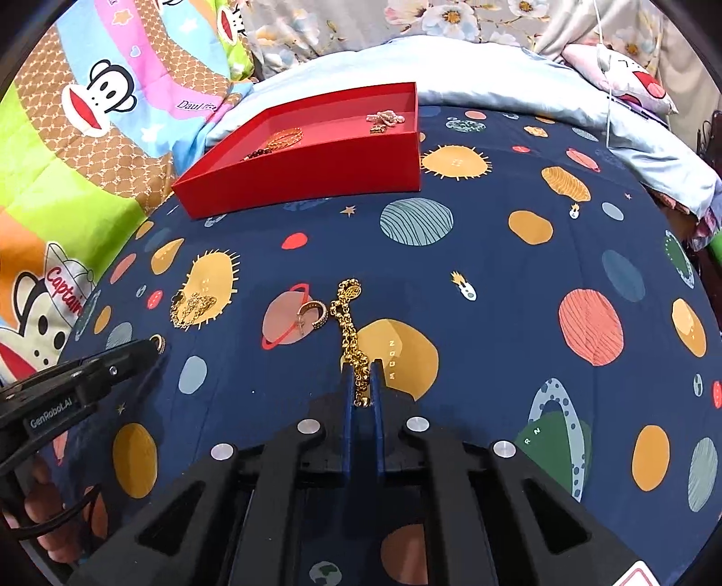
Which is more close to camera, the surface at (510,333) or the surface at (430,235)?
The surface at (510,333) is closest.
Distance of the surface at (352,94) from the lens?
It's 321 millimeters away.
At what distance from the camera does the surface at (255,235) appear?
It's roughly 210 millimeters from the lens.
